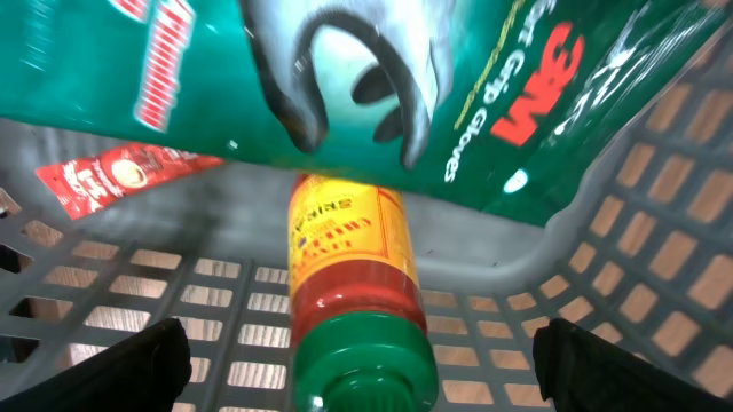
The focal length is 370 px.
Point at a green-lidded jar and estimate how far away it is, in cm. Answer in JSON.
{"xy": [364, 361], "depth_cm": 9.4}
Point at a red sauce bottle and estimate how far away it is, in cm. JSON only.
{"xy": [352, 259], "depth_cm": 12.0}
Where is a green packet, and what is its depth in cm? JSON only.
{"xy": [459, 101], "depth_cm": 15.9}
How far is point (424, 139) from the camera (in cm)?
15.9
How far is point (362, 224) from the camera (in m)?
0.134
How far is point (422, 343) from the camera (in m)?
0.101
